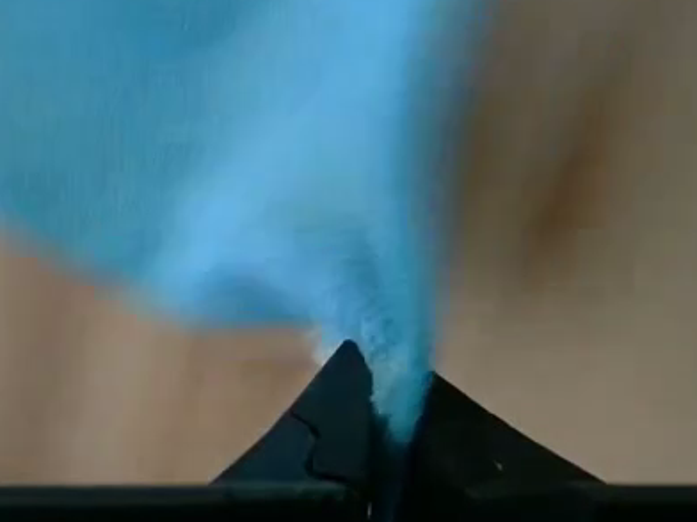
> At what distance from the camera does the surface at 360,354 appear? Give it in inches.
roughly 3.8 inches
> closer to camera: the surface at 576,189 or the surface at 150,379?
the surface at 576,189
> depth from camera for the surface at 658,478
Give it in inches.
roughly 7.1 inches
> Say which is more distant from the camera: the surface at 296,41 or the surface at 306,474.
the surface at 296,41
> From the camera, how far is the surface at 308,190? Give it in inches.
roughly 6.8 inches
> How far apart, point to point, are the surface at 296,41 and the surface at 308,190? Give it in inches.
roughly 1.7 inches
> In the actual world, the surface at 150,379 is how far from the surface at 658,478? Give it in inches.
roughly 6.7 inches
